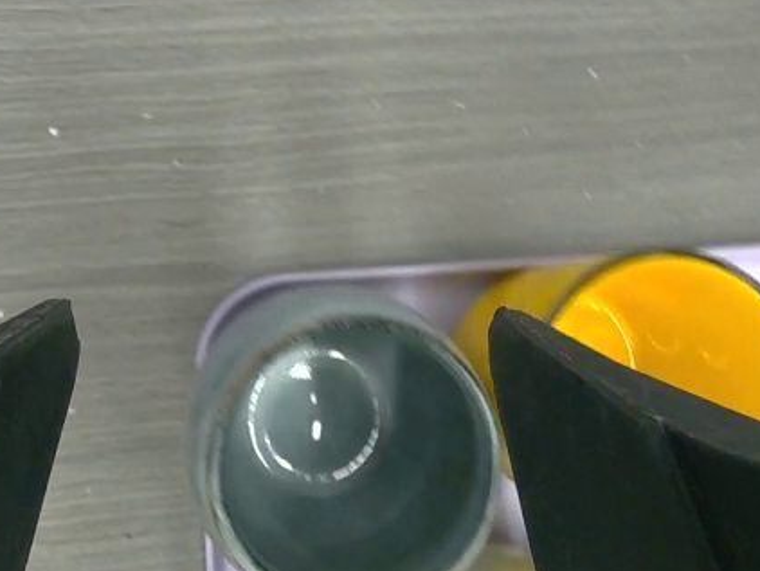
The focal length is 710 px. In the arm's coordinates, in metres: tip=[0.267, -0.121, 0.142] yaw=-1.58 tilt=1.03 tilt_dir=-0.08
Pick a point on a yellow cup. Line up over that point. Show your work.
Yellow cup: pixel (681, 317)
Going straight down, the gripper lands at: (264, 324)
Error right in the picture ≈ 0.145 m
Error up in the picture ≈ 0.003 m
Picture right, in the arm's axes = (cos(yaw), sin(yaw)) = (cos(-1.58), sin(-1.58)) = (-0.009, -1.000)
Picture up, in the arm's axes = (-sin(yaw), cos(yaw)) = (1.000, -0.009)
Move = error right × picture right + error up × picture up = 0.145 × (-0.009, -1.000) + 0.003 × (1.000, -0.009) = (0.002, -0.145) m
New position = tip + move = (0.267, -0.121) + (0.002, -0.145) = (0.269, -0.266) m
Distance to move = √(0.002² + (-0.145)²) = 0.145 m
Lined up before the move (within 0.02 m)? 0.145 ≥ 0.02, so no
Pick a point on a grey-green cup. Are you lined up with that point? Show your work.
Grey-green cup: pixel (346, 447)
Going straight down, the gripper lands at: (264, 324)
Error right in the picture ≈ 0.036 m
Error up in the picture ≈ -0.045 m
Picture right, in the arm's axes = (cos(yaw), sin(yaw)) = (cos(-1.58), sin(-1.58)) = (-0.009, -1.000)
Picture up, in the arm's axes = (-sin(yaw), cos(yaw)) = (1.000, -0.009)
Move = error right × picture right + error up × picture up = 0.036 × (-0.009, -1.000) + (-0.045) × (1.000, -0.009) = (-0.045, -0.036) m
New position = tip + move = (0.267, -0.121) + (-0.045, -0.036) = (0.222, -0.157) m
Distance to move = √((-0.045)² + (-0.036)²) = 0.058 m
Lined up (within 0.02 m)? 0.058 ≥ 0.02, so no
